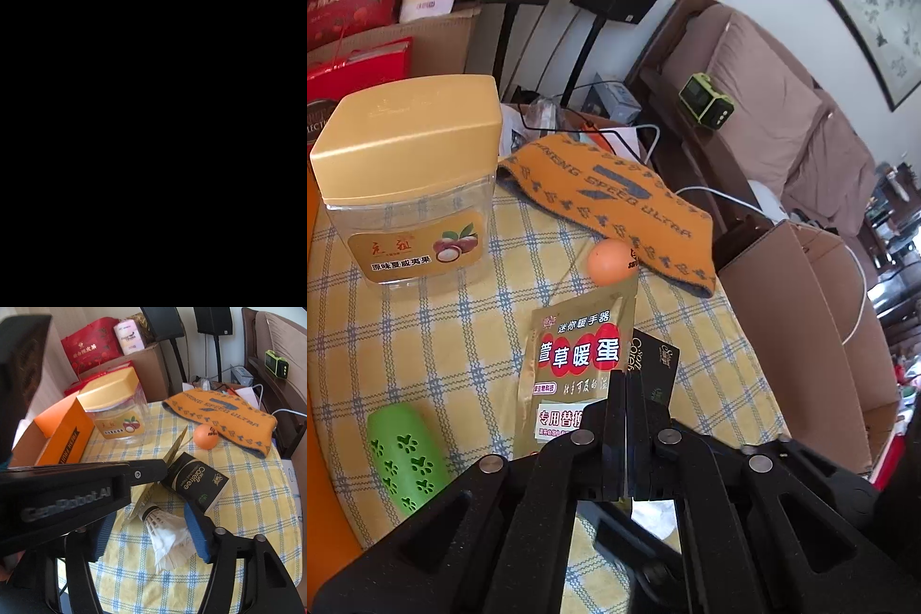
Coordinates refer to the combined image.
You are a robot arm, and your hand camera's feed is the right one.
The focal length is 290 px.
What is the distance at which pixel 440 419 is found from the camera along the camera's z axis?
0.144 m

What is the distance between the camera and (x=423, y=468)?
0.354 feet

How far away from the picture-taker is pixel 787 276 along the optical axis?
315 millimetres

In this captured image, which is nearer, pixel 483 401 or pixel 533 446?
pixel 533 446

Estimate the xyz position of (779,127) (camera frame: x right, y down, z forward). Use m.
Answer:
(0.522, -0.573, 0.693)

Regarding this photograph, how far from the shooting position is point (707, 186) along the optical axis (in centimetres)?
47.1

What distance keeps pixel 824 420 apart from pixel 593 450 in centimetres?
33.6

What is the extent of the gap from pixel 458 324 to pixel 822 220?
158.4 cm

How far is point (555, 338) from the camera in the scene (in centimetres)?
16.4

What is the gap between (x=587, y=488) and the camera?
0.067 m

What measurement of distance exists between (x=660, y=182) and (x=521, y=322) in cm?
21.9

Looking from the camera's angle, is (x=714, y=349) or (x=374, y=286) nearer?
(x=374, y=286)

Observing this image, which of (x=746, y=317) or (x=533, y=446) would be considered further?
(x=746, y=317)

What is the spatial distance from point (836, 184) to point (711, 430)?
144.5 cm

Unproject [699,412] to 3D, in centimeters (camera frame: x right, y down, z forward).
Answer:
(6.7, 8.4, 21.5)

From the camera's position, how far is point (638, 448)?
7.6cm

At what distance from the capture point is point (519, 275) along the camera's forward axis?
0.672 feet
